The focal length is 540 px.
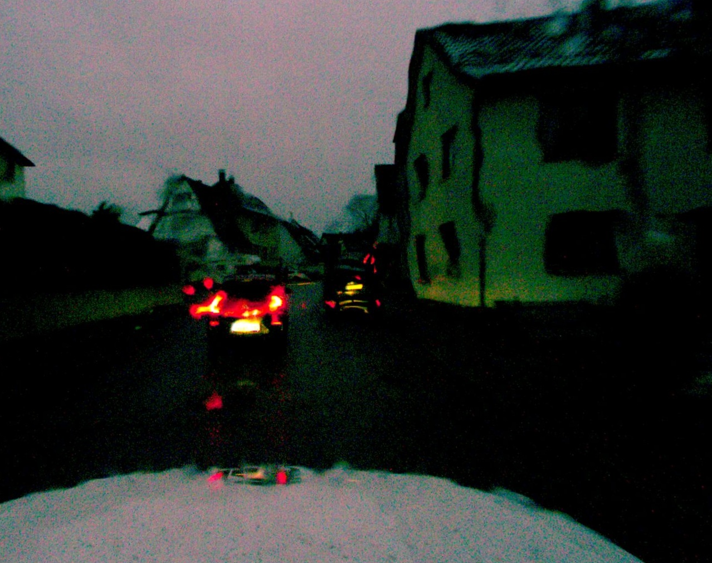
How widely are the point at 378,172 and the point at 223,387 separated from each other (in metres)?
43.4

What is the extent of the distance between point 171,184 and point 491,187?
41.8 meters

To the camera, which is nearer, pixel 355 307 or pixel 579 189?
pixel 579 189

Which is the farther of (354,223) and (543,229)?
(354,223)

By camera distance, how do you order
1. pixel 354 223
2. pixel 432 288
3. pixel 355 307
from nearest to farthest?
pixel 355 307 < pixel 432 288 < pixel 354 223

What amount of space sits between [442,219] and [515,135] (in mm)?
3509

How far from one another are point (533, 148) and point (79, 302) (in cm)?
1229

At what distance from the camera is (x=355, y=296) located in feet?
56.0

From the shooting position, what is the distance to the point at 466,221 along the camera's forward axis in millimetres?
14283

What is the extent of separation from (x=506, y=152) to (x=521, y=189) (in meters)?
0.94

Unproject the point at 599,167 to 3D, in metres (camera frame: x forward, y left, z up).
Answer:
(13.83, -5.50, 2.63)

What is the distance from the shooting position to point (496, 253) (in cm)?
1388

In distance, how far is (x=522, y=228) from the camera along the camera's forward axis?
13.9m

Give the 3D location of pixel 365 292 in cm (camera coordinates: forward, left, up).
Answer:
(1710, -23, -34)

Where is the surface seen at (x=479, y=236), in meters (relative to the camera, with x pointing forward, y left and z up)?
(13.87, -2.88, 1.09)

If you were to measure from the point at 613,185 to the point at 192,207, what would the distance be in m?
41.9

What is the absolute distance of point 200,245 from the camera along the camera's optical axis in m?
49.8

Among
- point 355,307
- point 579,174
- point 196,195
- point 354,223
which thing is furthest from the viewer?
point 196,195

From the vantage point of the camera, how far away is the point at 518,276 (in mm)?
13898

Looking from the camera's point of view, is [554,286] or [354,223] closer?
[554,286]

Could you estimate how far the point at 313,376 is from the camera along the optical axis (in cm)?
775

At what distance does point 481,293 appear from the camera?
13.5 m

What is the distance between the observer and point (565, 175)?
45.5 feet
